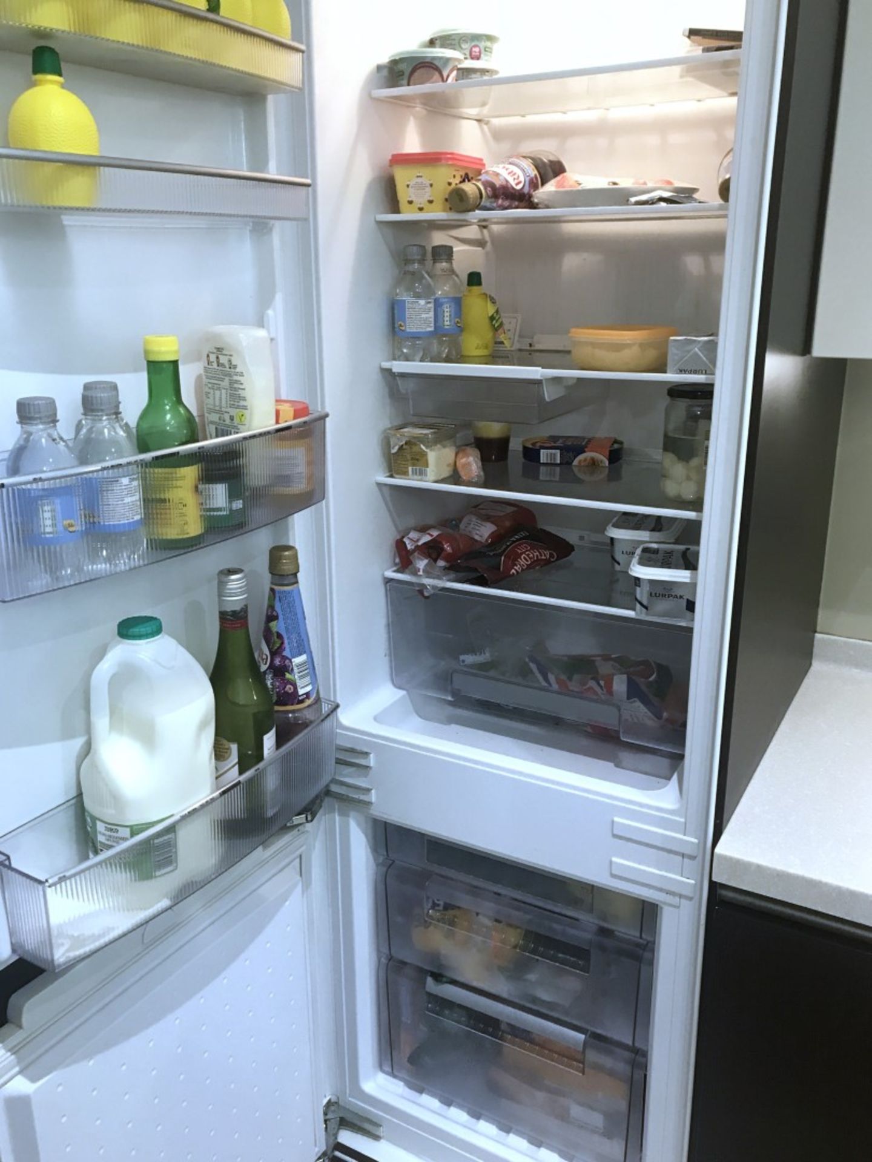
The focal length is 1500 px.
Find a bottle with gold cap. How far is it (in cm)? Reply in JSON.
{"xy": [161, 435], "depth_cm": 160.3}
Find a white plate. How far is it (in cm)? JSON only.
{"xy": [600, 195], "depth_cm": 182.2}
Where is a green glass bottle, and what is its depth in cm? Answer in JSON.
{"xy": [242, 701], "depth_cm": 180.1}
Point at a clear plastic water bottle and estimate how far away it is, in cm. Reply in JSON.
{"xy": [108, 487], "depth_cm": 149.7}
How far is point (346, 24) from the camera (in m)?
1.83
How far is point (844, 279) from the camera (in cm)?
179.4
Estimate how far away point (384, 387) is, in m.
2.03
